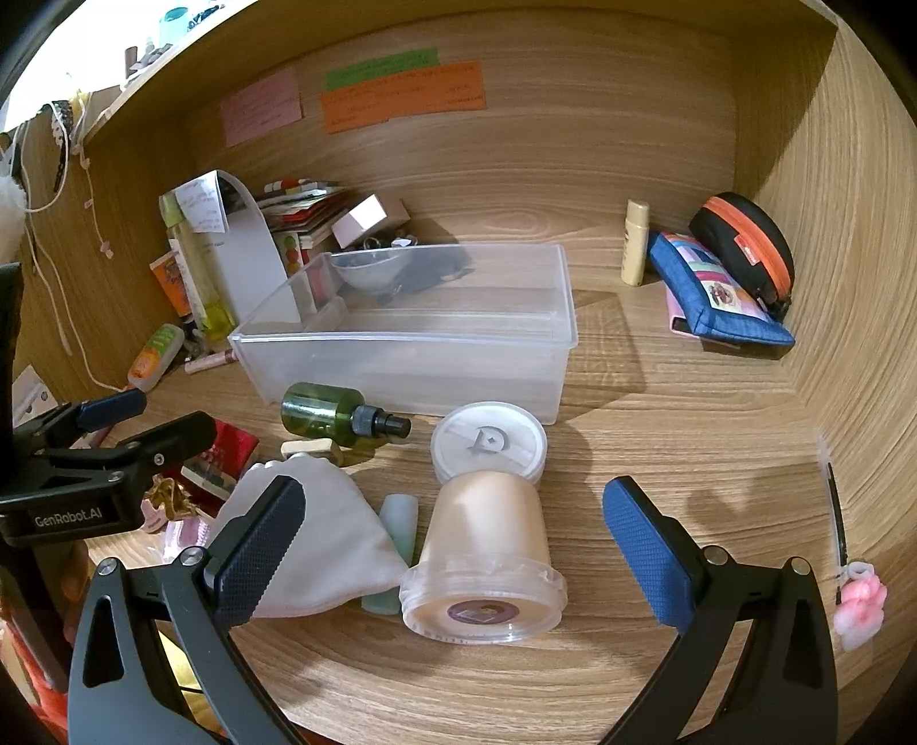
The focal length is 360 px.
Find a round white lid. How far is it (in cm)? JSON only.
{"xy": [488, 435], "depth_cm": 19.8}
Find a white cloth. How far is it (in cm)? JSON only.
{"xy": [342, 555], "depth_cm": 14.5}
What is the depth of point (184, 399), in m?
0.320
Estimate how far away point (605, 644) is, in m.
0.128
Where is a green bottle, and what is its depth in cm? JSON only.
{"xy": [313, 410], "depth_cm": 23.2}
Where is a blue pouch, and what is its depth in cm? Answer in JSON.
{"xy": [721, 311], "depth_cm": 23.5}
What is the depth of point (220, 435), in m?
0.220
